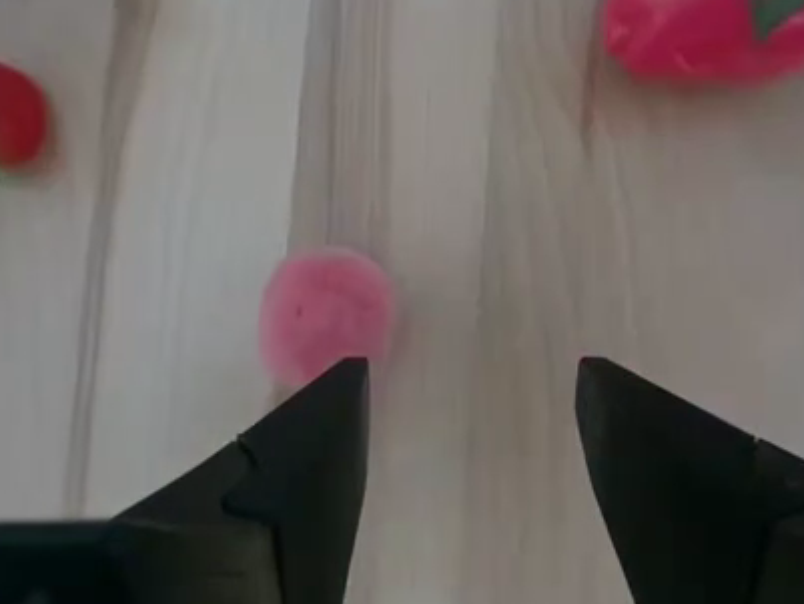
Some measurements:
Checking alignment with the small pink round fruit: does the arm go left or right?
left
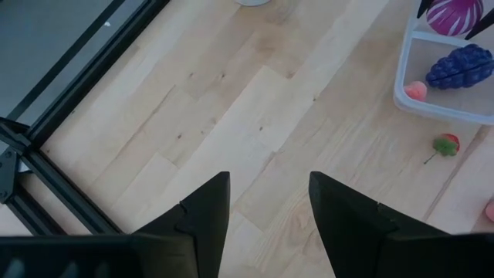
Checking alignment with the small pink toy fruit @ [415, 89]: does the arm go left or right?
right
